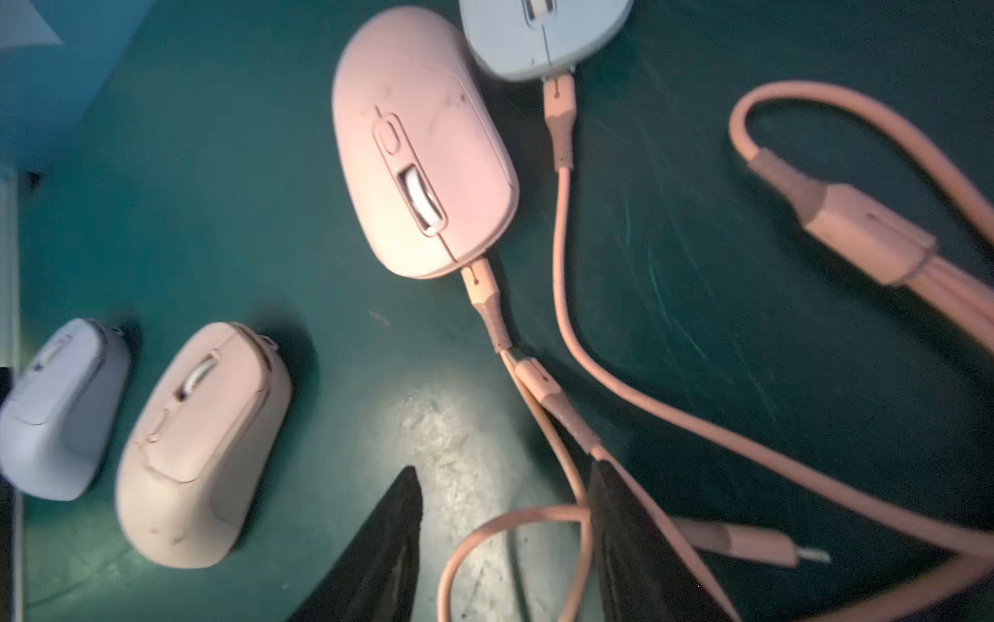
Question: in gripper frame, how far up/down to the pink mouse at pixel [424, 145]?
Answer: 77 mm up.

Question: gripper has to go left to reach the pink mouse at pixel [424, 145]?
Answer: Yes.

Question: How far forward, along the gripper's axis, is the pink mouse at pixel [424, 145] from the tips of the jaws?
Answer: 58 mm.

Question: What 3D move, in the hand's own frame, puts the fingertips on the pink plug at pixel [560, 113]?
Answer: 21 mm to the right, 85 mm up, 72 mm forward.

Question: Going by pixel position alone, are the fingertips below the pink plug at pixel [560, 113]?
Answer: Yes.

